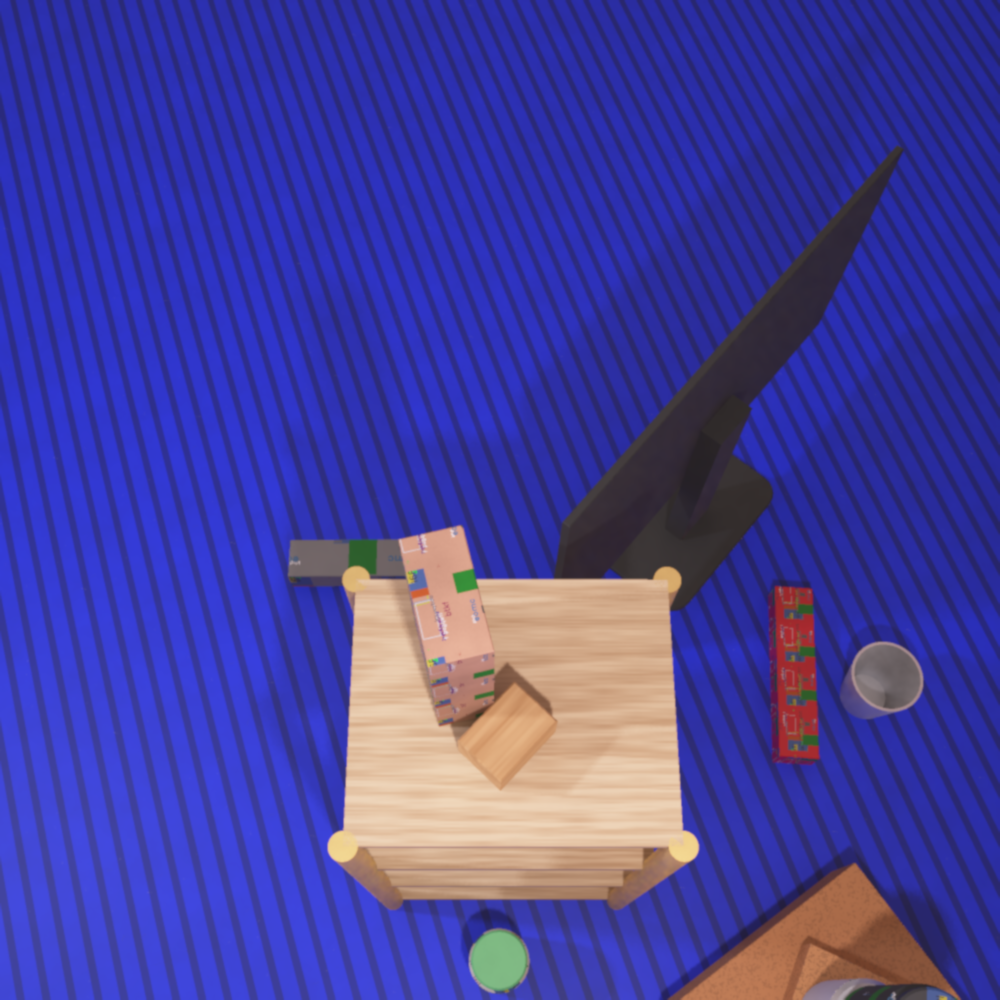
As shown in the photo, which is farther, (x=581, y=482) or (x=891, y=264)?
(x=891, y=264)

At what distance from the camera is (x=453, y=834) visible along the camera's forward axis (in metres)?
0.84

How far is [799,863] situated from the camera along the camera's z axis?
130.3cm

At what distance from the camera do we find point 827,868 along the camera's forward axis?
1301 millimetres

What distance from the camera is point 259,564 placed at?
56.50 inches

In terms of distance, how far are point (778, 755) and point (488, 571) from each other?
0.40 m

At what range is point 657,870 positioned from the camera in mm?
922

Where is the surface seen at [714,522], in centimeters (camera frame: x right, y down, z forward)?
(26.5, 2.8, 145.1)

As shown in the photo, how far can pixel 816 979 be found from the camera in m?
1.13

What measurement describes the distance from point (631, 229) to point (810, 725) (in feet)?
2.37

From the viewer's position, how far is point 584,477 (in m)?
1.49

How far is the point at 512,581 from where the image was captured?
0.92 metres

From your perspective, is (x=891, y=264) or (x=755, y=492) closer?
(x=755, y=492)

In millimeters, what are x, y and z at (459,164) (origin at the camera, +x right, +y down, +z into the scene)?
(-58, -478, 1674)

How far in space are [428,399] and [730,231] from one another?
0.49 metres

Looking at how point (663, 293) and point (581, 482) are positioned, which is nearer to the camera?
point (581, 482)

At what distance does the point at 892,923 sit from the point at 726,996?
0.612 feet
